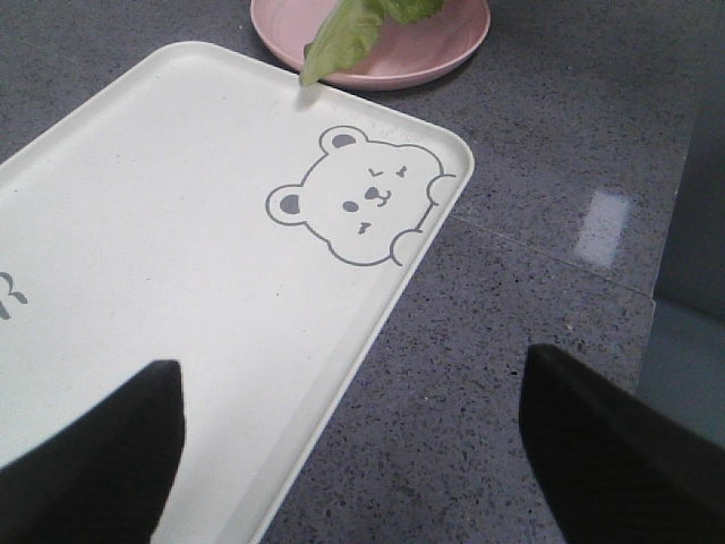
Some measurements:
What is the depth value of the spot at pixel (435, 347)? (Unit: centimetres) About 30.8 cm
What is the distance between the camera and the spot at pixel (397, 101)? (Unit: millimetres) About 438 mm
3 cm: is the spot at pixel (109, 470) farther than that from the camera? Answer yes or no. Yes
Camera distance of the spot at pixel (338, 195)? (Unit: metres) About 0.371 m
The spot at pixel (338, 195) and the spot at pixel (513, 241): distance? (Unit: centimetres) About 11.7 cm
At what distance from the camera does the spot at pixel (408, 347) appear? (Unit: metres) About 0.308 m
